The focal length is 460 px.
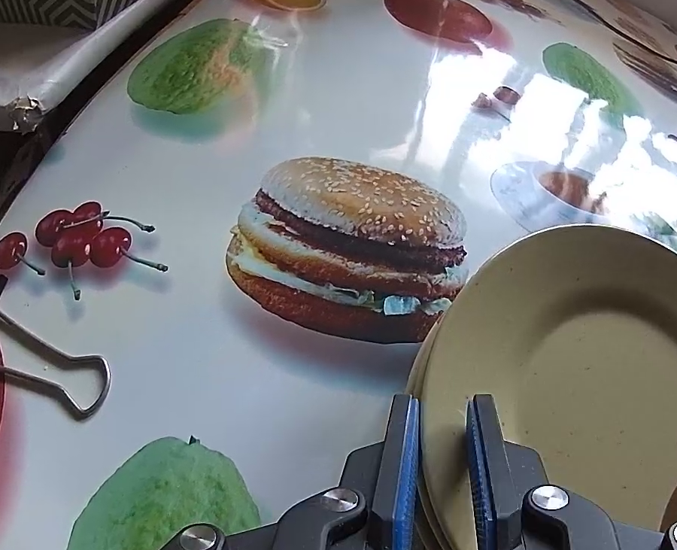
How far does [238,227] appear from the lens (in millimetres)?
182

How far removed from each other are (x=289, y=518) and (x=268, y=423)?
0.233 feet

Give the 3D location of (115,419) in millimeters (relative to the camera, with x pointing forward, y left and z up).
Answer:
(139, 78, -47)

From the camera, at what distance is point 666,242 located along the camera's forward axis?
0.696 ft

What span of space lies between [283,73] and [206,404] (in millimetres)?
175

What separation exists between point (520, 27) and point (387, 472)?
0.357 m

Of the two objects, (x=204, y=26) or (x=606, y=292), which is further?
(x=204, y=26)

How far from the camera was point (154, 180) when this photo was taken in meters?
0.189

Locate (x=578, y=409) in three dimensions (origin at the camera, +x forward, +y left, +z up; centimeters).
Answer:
(13.1, -7.7, -4.4)

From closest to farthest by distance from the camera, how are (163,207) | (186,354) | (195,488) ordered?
(195,488), (186,354), (163,207)

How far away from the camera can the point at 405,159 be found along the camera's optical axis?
0.696 feet

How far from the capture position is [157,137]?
7.96 inches

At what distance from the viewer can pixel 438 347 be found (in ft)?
0.423

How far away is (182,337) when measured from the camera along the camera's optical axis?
0.514 ft

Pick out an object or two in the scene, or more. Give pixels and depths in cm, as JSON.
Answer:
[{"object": "fruit-print table", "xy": [366, 89], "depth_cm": 23.6}, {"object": "binder clip", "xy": [43, 375], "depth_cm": 14.2}]

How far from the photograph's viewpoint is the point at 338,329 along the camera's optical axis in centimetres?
16.5

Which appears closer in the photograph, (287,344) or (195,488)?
(195,488)

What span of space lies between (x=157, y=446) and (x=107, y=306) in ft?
0.181
